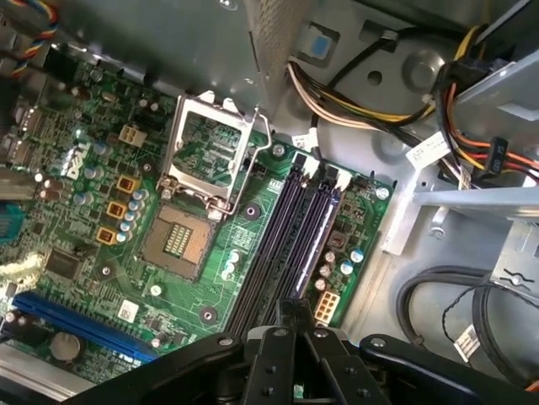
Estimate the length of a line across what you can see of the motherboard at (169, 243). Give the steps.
True size ≈ 22.5 cm
Opposite edges: (34, 190), (343, 313)
Size in the image = √((343 - 34)² + (313 - 190)²) = 333 px
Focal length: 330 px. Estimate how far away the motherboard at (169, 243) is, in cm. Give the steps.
Distance from the camera = focal length · true size / size in the image = 330 · 22.5 / 333 = 22.3 cm
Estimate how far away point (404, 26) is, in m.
0.220
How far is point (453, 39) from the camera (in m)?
0.217
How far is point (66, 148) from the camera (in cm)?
22.4
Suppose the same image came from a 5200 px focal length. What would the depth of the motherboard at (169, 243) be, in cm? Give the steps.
Distance from the camera = focal length · true size / size in the image = 5200 · 22.5 / 333 = 351.4 cm
